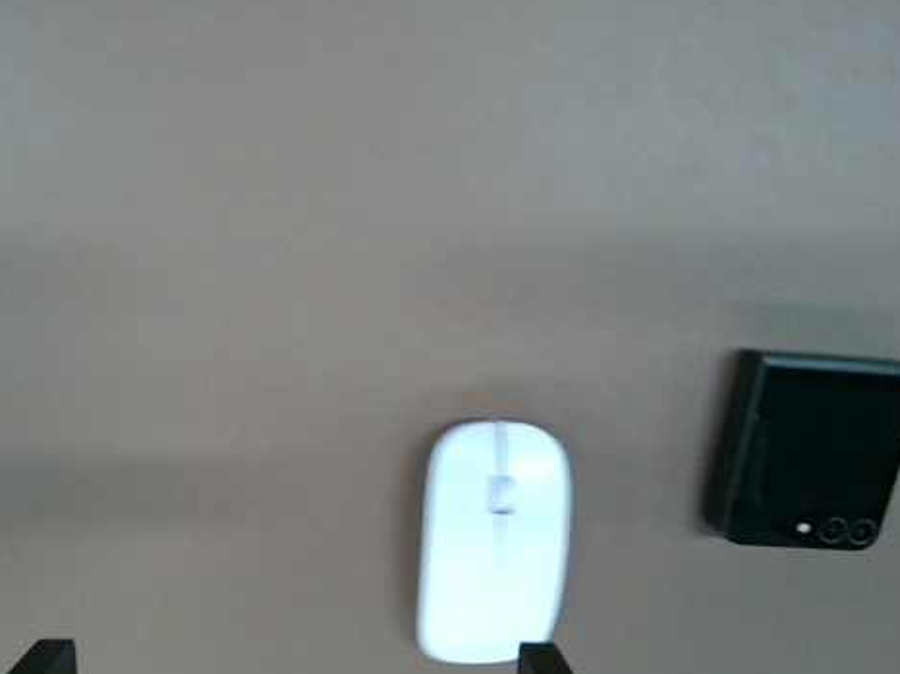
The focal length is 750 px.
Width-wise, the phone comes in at 7.5 cm.
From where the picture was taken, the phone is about 30.8 cm away.
